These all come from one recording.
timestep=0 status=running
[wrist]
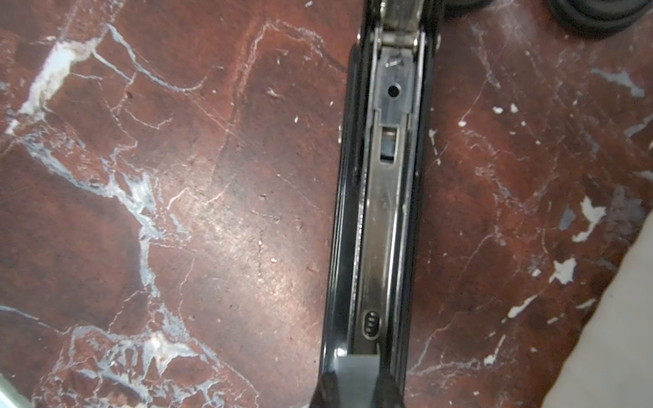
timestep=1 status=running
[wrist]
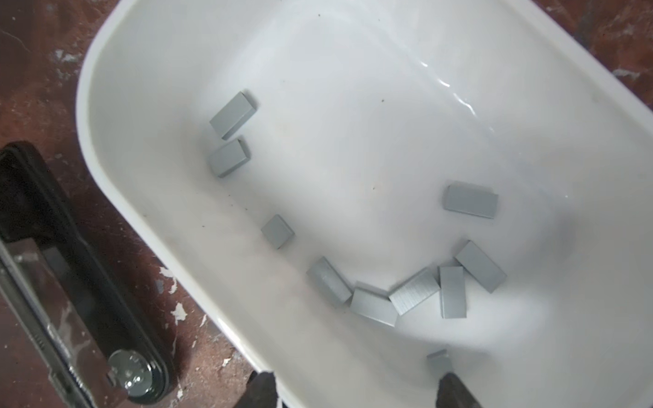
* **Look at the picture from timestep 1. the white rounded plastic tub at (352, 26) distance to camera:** 7 inches
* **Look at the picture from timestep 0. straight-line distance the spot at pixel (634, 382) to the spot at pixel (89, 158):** 8 inches
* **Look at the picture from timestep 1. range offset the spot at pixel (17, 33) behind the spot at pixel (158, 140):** 2 inches
